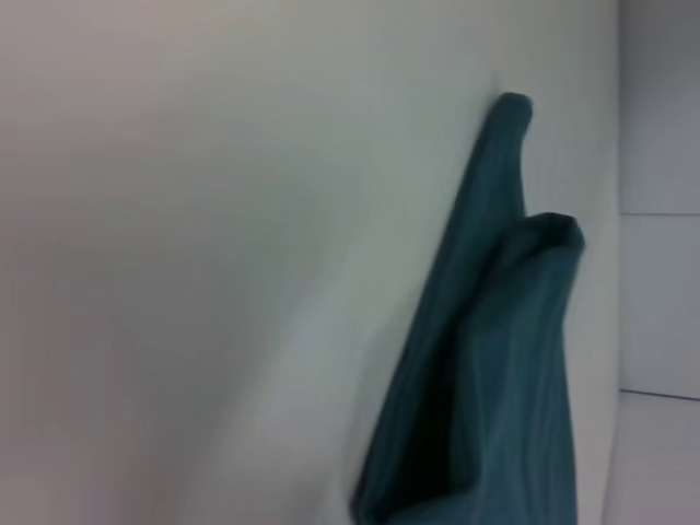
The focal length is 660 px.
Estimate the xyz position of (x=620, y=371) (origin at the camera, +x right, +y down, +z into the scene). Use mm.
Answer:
(484, 182, 1170)

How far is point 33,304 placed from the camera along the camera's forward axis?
9.8 cm

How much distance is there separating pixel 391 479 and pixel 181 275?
0.411 ft

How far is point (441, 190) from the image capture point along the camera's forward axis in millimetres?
265

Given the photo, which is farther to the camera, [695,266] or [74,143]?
[695,266]

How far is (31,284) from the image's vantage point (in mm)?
98

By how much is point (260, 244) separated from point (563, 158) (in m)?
0.433

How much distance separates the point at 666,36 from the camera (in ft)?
2.744

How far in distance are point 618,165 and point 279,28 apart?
885mm

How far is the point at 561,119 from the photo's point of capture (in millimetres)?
511

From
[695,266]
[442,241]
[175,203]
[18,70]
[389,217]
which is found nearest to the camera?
[18,70]

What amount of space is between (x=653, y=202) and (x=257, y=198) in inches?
37.23

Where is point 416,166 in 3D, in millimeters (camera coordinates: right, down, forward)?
(26, -36, 238)

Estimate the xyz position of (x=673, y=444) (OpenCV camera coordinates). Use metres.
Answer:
(0.537, 0.289, 1.094)

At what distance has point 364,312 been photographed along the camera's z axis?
0.668 feet

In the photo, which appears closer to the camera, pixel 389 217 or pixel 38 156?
pixel 38 156

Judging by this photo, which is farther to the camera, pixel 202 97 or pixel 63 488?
pixel 202 97

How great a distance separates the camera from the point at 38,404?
101 mm

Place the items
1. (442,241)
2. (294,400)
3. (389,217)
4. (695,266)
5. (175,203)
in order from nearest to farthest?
(175,203) → (294,400) → (389,217) → (442,241) → (695,266)

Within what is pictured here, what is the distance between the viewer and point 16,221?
95 mm

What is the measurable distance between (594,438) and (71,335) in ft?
2.791

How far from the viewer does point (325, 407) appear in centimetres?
18.3
